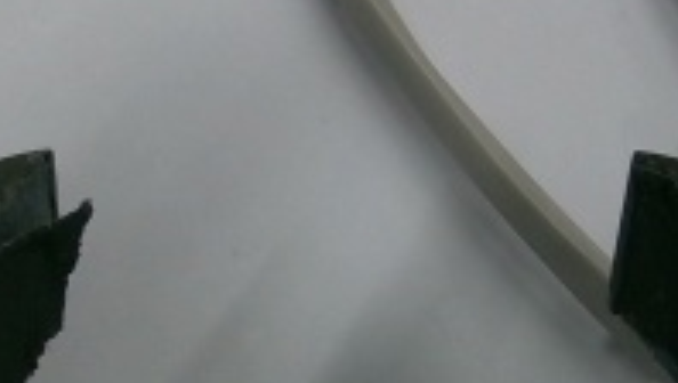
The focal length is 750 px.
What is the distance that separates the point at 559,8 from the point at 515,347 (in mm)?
89

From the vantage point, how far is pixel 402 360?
147mm

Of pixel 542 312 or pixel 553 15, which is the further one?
pixel 553 15

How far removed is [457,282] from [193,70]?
0.076 meters

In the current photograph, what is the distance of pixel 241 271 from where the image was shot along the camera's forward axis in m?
0.150

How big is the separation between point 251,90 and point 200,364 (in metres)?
0.063

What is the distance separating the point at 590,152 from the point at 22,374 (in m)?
0.131

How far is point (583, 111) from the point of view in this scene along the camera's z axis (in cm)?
17.7

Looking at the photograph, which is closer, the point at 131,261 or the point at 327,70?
the point at 131,261

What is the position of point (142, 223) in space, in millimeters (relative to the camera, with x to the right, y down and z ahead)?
(-41, 7, 152)

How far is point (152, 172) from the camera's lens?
15.7 centimetres

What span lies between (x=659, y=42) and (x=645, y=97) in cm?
1.8

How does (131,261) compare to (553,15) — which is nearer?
(131,261)

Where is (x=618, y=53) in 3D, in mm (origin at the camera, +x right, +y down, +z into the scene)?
(67, -34, 185)

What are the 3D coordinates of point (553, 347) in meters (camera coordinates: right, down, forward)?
(0.041, 0.030, 0.152)

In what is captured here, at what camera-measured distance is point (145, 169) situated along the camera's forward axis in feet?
0.516

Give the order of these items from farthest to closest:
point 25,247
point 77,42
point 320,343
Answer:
point 77,42, point 320,343, point 25,247

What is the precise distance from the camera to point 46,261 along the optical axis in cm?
9.0

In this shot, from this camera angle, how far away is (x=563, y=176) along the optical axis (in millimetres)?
169

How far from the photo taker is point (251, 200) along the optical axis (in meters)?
0.157

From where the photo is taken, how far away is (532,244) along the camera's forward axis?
0.522 feet

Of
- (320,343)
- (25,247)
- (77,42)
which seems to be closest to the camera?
(25,247)

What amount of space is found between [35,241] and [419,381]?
0.083m
